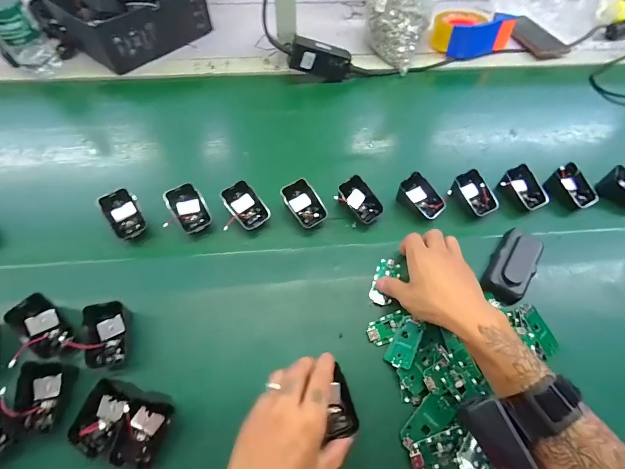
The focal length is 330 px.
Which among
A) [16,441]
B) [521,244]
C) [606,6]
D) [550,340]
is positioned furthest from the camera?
[606,6]

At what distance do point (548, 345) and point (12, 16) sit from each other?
94.8 cm

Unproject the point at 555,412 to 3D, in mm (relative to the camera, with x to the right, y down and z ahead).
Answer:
(198, 145, 271)

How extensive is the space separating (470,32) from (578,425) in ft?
2.318

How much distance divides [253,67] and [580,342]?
80.1 centimetres

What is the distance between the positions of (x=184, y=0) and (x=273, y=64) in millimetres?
218

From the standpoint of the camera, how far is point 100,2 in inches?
24.89

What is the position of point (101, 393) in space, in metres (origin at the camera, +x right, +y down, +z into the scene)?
(-0.219, 0.164, 0.344)

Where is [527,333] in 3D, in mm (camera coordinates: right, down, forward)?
(254, 117, 392)

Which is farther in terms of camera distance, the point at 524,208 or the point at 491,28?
the point at 491,28

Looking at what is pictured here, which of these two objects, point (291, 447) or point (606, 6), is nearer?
point (291, 447)

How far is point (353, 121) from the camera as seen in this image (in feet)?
2.453

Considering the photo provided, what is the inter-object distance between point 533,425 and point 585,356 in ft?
1.422

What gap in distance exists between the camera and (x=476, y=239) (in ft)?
1.840

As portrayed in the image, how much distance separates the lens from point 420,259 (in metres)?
0.370

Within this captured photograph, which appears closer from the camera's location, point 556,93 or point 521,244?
point 521,244

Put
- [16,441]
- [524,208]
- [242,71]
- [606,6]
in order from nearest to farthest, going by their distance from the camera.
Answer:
[16,441], [524,208], [242,71], [606,6]

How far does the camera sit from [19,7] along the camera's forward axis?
1.854 feet

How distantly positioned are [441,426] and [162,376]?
337 millimetres

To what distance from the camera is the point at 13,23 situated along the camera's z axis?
56.4 centimetres

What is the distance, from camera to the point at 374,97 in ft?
2.392

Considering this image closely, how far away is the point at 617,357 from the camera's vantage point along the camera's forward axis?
55.1 cm

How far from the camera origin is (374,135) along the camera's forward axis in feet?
2.523
